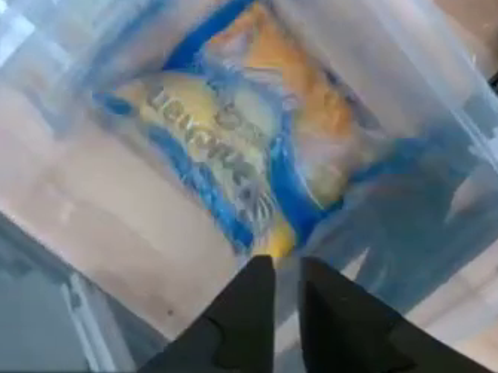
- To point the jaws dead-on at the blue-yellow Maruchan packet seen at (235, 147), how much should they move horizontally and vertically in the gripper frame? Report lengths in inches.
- 0.6in to the left; 0.9in down.
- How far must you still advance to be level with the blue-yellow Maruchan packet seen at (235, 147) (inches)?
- 7.7in.
